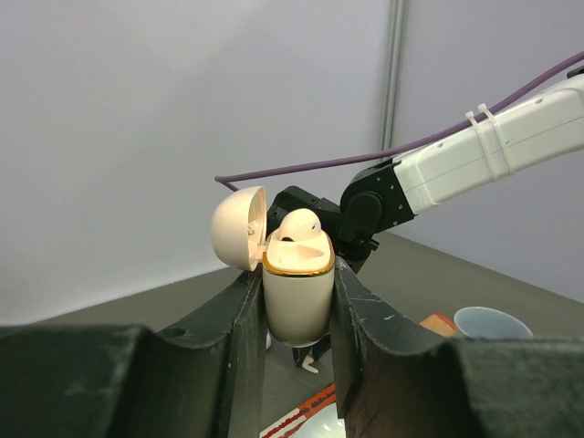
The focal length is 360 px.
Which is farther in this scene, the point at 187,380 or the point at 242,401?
the point at 242,401

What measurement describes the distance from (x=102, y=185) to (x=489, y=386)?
26.85 inches

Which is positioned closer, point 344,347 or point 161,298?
point 344,347

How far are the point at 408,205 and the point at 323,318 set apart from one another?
0.248 m

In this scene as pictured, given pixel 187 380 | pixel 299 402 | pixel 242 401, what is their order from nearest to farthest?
pixel 187 380 < pixel 242 401 < pixel 299 402

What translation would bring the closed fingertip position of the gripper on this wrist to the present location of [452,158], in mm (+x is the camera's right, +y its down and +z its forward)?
(141, -75, 176)

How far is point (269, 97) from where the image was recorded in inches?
30.07

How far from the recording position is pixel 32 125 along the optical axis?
530 mm

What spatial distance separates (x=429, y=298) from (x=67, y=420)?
70.5 cm

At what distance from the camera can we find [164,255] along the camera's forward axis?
28.13 inches

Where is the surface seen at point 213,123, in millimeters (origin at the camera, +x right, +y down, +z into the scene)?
(-164, -190, 704)

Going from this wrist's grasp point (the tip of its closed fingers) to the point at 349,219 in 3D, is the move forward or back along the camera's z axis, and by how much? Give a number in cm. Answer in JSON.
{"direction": "forward", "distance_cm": 20.3}

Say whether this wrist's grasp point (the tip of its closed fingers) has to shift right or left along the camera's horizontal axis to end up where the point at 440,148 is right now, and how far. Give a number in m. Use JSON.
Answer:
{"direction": "right", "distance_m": 0.131}

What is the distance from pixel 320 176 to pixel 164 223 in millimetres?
407

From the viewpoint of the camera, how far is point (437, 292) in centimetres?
69.2

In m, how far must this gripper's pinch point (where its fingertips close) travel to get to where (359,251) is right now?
0.238

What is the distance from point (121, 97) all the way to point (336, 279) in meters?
0.607

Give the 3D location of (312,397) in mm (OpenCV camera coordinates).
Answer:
(20, 222, 442)

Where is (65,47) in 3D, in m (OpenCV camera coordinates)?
(-0.347, -0.257, 0.528)

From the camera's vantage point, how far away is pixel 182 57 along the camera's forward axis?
0.633 metres

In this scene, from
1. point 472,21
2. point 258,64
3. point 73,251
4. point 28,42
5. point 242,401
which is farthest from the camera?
point 472,21

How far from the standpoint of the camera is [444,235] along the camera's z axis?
929 mm

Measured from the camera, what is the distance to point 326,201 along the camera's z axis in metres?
0.415

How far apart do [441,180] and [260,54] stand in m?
0.535

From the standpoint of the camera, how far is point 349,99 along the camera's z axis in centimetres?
90.5

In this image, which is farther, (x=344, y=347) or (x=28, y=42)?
(x=28, y=42)

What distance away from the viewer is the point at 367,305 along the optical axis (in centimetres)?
9.4
